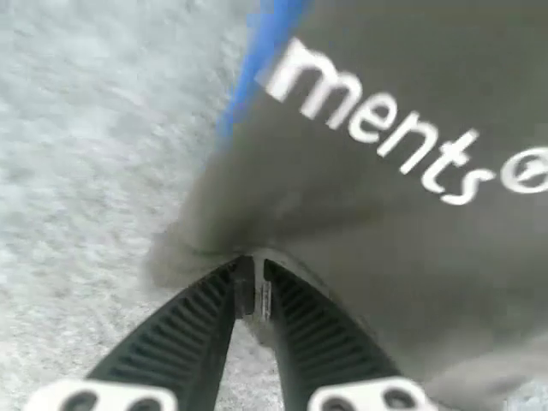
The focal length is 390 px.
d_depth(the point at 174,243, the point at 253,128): 1.6 inches
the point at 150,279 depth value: 6.8 inches
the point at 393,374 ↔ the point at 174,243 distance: 4.3 inches
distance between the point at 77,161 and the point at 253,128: 2.9 inches
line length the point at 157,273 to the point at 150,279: 0.2 inches
